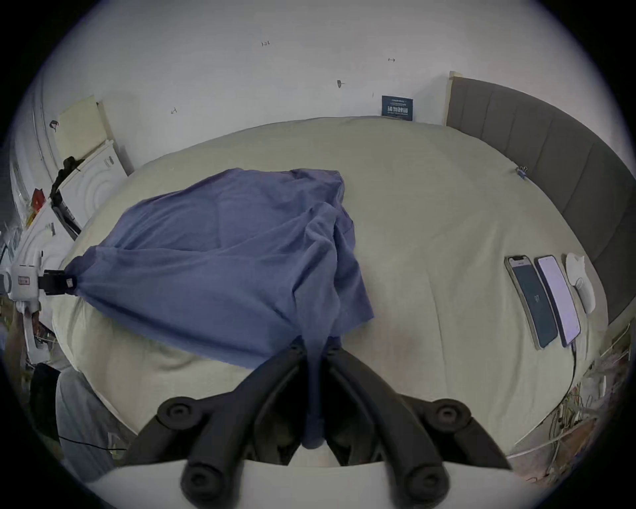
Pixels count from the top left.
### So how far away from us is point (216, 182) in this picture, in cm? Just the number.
31

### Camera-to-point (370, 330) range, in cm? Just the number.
16

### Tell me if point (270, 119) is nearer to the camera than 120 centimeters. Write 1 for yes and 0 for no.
1

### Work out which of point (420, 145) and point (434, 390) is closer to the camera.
point (434, 390)

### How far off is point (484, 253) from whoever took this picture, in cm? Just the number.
19

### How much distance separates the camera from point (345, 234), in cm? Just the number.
23

